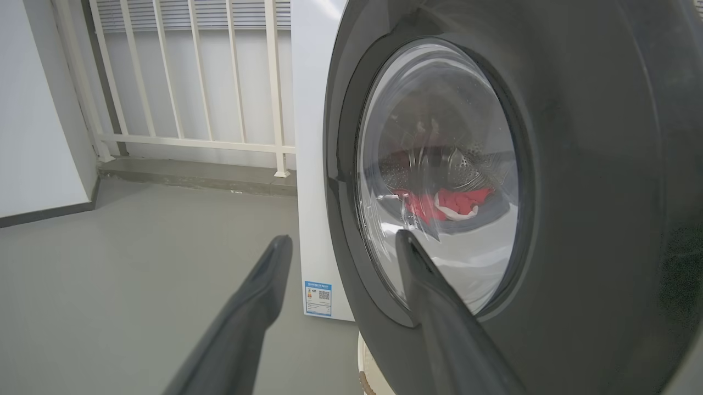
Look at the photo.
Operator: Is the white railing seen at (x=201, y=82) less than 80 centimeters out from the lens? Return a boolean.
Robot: False
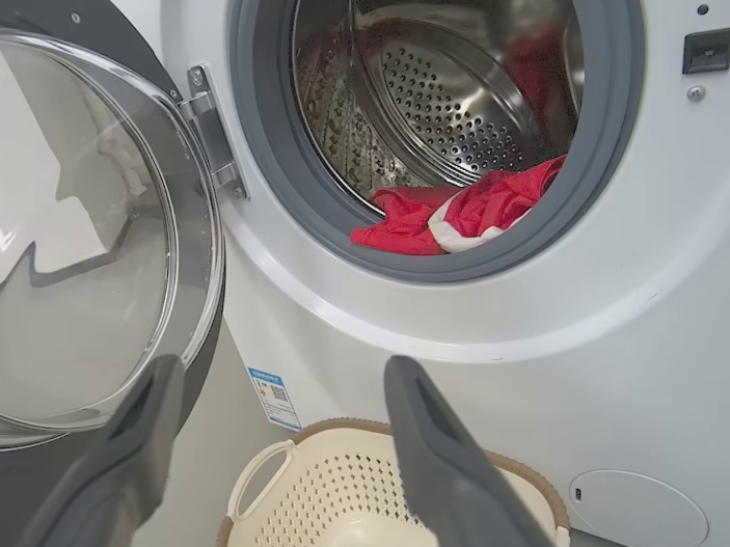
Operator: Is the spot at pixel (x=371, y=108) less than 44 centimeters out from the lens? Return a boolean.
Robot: False
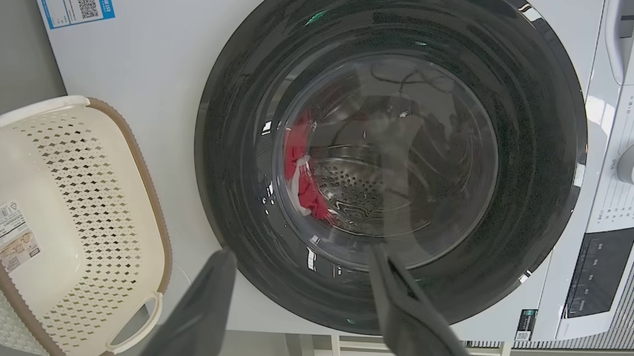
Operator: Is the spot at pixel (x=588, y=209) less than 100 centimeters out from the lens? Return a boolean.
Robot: True
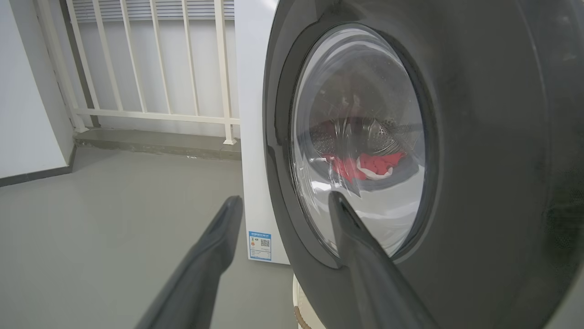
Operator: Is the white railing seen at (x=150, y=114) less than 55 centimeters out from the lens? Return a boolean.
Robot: False
